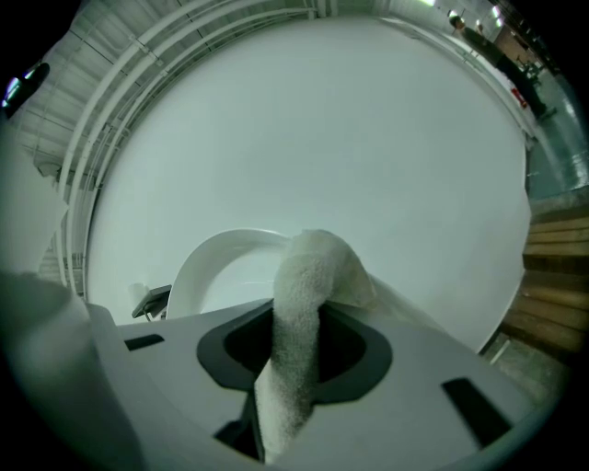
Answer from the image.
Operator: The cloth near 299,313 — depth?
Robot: approximately 81 mm
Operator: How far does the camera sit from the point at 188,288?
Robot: approximately 186 mm
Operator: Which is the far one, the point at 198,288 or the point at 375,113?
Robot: the point at 375,113
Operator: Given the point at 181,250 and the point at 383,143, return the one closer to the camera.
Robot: the point at 383,143
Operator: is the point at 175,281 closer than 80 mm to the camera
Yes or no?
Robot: no
